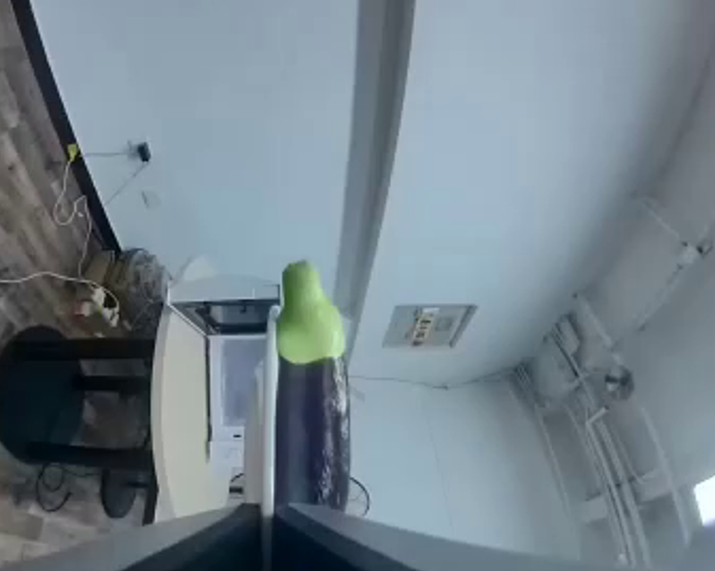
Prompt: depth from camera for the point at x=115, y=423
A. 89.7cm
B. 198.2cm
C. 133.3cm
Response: C

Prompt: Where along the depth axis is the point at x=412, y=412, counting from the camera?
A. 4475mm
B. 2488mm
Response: B

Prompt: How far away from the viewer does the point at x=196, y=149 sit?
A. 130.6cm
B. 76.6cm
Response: A

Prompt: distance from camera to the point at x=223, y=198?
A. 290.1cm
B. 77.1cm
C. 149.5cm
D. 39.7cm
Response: C

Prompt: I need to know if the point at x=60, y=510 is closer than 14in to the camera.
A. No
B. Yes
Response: A

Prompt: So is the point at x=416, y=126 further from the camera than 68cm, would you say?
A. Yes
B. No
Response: A

